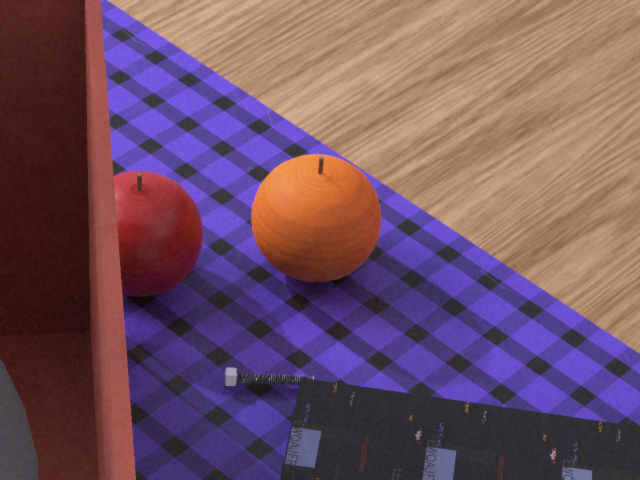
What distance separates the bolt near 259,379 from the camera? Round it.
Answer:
102 centimeters
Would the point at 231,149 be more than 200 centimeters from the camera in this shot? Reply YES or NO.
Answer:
NO
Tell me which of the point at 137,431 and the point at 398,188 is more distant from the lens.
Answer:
The point at 398,188
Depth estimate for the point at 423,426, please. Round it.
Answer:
100 centimeters
